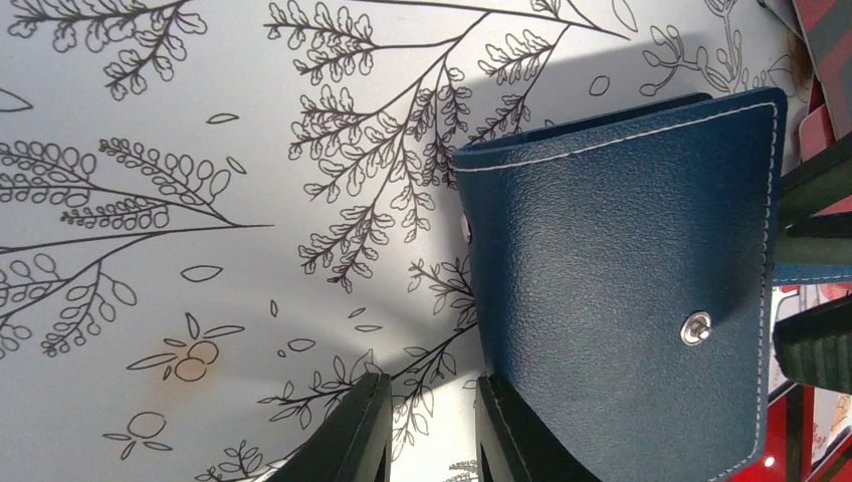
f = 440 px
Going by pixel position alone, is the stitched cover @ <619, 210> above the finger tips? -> Yes.
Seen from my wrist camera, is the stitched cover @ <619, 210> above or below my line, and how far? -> 4.0cm up.
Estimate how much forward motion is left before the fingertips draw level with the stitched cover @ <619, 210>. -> 1.1cm.
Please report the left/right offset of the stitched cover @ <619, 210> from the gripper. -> 3.7cm right.
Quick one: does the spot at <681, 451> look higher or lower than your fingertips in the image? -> Lower.
